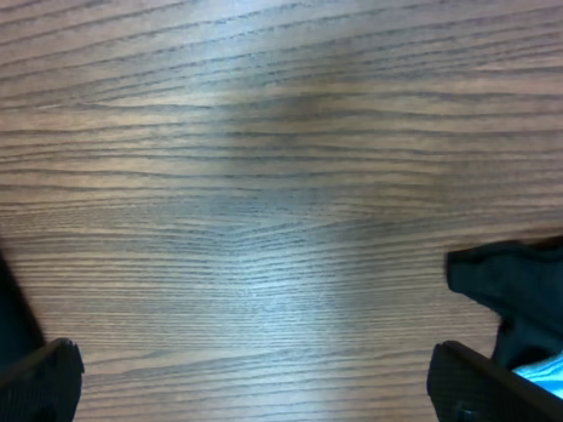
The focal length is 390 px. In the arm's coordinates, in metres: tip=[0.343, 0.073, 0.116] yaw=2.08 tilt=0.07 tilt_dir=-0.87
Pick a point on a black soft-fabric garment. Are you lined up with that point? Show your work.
Black soft-fabric garment: at (539, 283)
Where the gripper would land: (272, 182)
Error right in the image ≈ 0.143 m
Error up in the image ≈ -0.047 m
Image right, in the arm's axes = (cos(yaw), sin(yaw)) = (cos(2.08), sin(2.08)) = (-0.487, 0.873)
Image up, in the arm's axes = (-sin(yaw), cos(yaw)) = (-0.873, -0.487)
Move = error right × image right + error up × image up = 0.143 × (-0.487, 0.873) + (-0.047) × (-0.873, -0.487) = (-0.029, 0.148) m
Target = tip + move = (0.343, 0.073) + (-0.029, 0.148) = (0.314, 0.221) m
Distance to move = √((-0.029)² + 0.148²) = 0.151 m
Lined up (within 0.02 m)? 0.151 ≥ 0.02, so no
